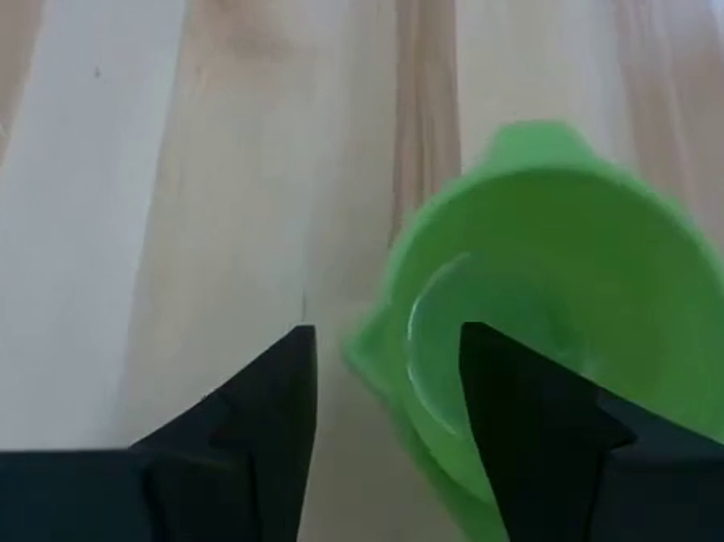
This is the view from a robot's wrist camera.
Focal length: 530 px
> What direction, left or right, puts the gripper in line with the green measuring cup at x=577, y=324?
Relative to the end effector, the green measuring cup at x=577, y=324 falls on the right.
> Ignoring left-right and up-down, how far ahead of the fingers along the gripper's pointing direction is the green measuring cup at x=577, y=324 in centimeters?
Depth-wise, along the approach, the green measuring cup at x=577, y=324 lies in front of the fingers by 2.0 cm.
